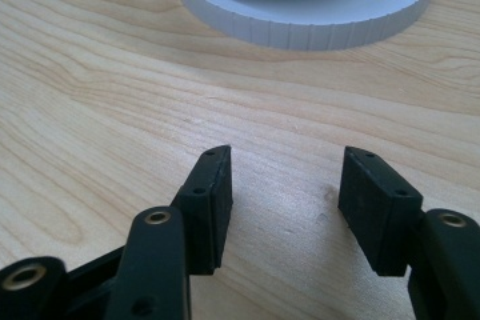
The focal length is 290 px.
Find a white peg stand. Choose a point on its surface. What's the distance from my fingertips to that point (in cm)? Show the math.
Where the fingertips would meet: at (286, 176), depth ≈ 11.2 cm
White peg stand: at (292, 24), depth ≈ 14.1 cm
Forward = object depth - fingertip depth = 14.1 - 11.2 = 2.9 cm
Right of the fingertips ≈ 0.5 cm
Down from the fingertips ≈ -7.2 cm
Distance = √(forward² + right² + down²) = √(2.9² + 0.5² + (-7.2)²) = 7.8 cm
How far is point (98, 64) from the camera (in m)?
0.147
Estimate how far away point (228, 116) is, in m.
0.130
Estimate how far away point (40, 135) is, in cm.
12.5
